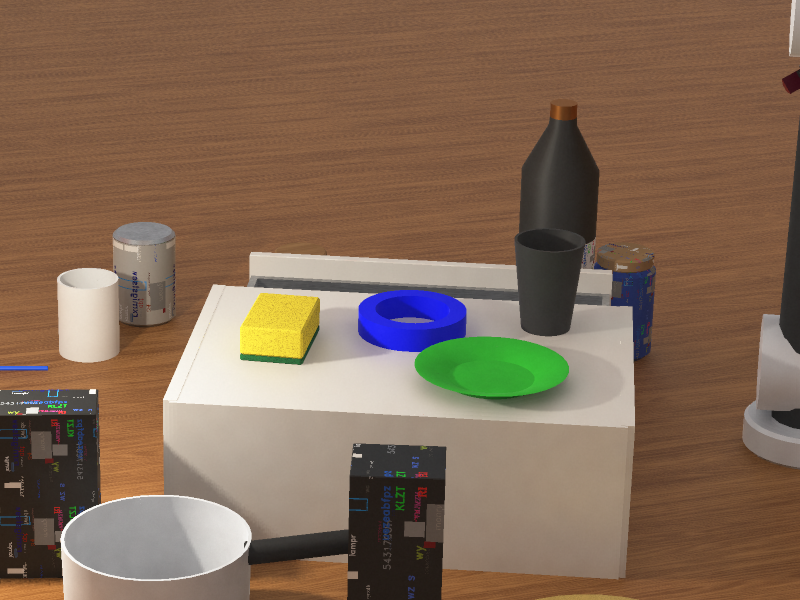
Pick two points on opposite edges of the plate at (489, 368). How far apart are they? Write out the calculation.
Real size ≈ 14.9 cm
Edges: (415, 368), (568, 368)
Size in the image = 568 - 415 = 153 px
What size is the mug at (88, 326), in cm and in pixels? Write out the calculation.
Real size ≈ 11.2 cm
Edges: (87, 268), (89, 361)
Size in the image = sqrt((89 - 87)^2 + (361 - 268)^2) = 93 px
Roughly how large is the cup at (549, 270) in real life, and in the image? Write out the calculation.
Real size ≈ 11.2 cm
Edges: (549, 228), (549, 335)
Size in the image = 335 - 228 = 107 px
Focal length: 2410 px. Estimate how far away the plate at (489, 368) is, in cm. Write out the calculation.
Depth = focal length * real size / size in the image = 2410 * 14.9 / 153 = 234.7 cm
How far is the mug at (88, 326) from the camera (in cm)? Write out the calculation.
Depth = focal length * real size / size in the image = 2410 * 11.2 / 93 = 290.2 cm
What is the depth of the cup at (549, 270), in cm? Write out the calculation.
Depth = focal length * real size / size in the image = 2410 * 11.2 / 107 = 252.3 cm
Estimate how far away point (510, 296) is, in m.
2.678
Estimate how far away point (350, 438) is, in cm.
226.8
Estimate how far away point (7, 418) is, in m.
2.209
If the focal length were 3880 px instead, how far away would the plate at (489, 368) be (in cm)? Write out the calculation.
Depth = focal length * real size / size in the image = 3880 * 14.9 / 153 = 377.9 cm
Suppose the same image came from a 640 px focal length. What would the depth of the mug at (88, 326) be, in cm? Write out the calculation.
Depth = focal length * real size / size in the image = 640 * 11.2 / 93 = 77.1 cm
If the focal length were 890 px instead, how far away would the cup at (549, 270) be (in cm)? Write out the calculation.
Depth = focal length * real size / size in the image = 890 * 11.2 / 107 = 93.2 cm
